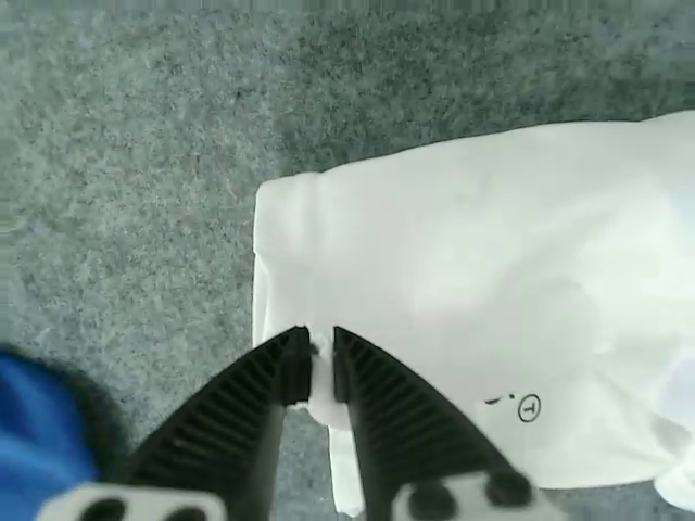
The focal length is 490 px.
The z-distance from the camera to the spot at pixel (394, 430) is 3.7 inches.
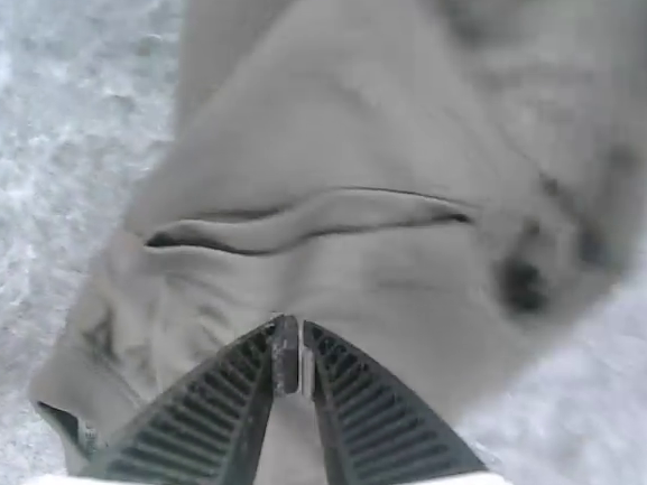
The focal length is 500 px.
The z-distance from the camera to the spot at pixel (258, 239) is 6.3 inches.
